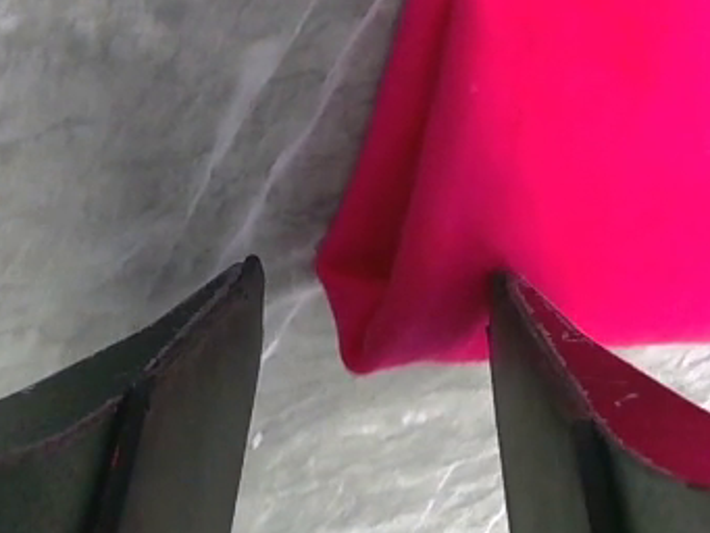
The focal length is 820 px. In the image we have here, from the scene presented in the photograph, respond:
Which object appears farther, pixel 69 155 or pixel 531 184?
pixel 531 184

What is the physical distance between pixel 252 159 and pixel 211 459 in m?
0.052

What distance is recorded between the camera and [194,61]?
12.8cm

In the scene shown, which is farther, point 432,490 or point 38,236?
point 432,490

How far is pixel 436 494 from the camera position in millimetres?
225

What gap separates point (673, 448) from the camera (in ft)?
0.231

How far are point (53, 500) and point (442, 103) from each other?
94 millimetres

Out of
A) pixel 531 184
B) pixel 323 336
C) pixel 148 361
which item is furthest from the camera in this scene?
pixel 323 336

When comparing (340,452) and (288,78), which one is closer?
(288,78)

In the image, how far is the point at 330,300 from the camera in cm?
15.8

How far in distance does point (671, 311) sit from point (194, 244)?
0.372 feet

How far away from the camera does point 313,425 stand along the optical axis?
0.190 metres

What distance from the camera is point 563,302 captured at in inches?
6.89

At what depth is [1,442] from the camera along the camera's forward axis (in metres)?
0.075

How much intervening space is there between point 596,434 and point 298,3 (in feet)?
0.275

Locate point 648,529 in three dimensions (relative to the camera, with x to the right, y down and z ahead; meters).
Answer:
(0.019, 0.017, 0.054)

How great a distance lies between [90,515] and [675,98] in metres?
0.132

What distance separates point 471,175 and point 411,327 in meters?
0.031

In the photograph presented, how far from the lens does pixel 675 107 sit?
15.9 centimetres

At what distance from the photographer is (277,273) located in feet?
0.524

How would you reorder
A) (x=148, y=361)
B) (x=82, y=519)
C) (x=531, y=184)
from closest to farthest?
(x=82, y=519) → (x=148, y=361) → (x=531, y=184)

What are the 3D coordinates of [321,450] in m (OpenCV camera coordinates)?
(-0.007, 0.043, 0.196)

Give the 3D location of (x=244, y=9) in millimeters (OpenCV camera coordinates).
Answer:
(-17, -40, 126)
